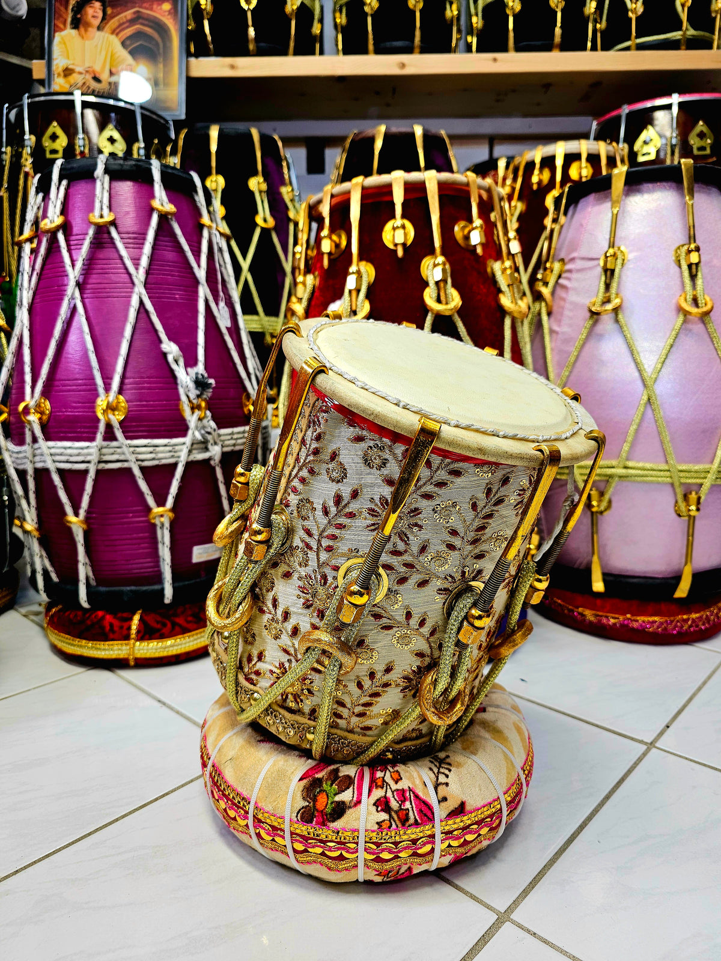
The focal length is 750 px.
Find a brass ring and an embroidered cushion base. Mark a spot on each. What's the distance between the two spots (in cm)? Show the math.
Brass ring: at (329, 648), depth ≈ 50.1 cm
Embroidered cushion base: at (368, 797), depth ≈ 52.5 cm
Offset across the image ≈ 11.3 cm
Depth offset = 52.5 - 50.1 = 2.4 cm
Total distance = √(offset across the image² + depth offset²) = √(11.3² + 2.4²) = 11.6 cm
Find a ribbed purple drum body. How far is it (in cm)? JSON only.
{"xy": [140, 379], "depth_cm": 79.1}
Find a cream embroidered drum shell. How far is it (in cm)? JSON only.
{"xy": [420, 536], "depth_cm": 49.3}
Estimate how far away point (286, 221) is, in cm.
113.5
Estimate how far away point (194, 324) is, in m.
0.831
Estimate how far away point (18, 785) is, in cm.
63.7
